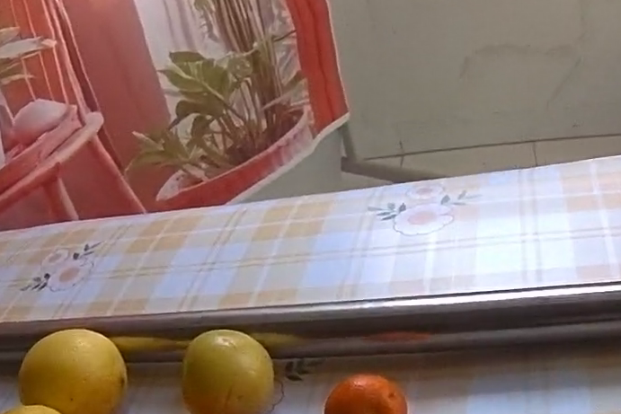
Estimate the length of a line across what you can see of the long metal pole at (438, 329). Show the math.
Real size ≈ 2.6 cm
Opposite edges: (436, 296), (440, 351)
Size in pixels = √((440 - 436)² + (351 - 296)²) = 55 px
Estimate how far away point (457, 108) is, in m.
1.39
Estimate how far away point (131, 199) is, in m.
0.96
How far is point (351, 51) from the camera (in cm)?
132.7
